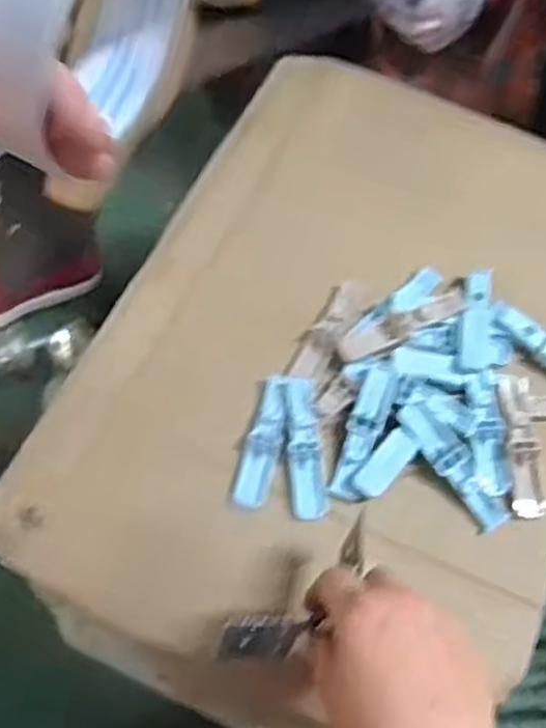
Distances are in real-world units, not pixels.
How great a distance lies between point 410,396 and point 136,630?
24.0 cm

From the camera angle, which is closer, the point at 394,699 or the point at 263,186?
the point at 394,699

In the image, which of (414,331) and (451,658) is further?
(414,331)

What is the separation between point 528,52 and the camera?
818 mm

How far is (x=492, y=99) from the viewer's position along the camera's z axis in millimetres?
852

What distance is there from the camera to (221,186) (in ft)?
2.143

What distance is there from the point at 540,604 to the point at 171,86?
61.6 centimetres

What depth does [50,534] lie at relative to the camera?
0.497 metres

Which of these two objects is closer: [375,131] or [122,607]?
[122,607]

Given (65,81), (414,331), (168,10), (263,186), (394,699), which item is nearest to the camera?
(65,81)

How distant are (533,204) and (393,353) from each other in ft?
0.690

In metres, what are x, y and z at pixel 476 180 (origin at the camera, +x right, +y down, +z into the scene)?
(0.173, -0.154, 0.687)

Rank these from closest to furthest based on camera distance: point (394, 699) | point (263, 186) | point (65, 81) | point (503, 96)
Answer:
point (65, 81), point (394, 699), point (263, 186), point (503, 96)

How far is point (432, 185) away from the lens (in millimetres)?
682

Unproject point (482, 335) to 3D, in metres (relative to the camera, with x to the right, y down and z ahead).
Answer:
(0.151, -0.020, 0.570)

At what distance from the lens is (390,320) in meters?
0.575

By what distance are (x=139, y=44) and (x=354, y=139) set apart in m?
0.427

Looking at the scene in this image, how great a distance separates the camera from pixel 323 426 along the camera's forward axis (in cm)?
54.5

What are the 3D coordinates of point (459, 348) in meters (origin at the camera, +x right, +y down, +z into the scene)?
(0.134, -0.010, 0.569)

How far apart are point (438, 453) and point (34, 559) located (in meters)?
0.275

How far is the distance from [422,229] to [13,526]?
0.408 metres

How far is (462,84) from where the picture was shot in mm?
866

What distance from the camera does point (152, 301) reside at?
59.4 centimetres
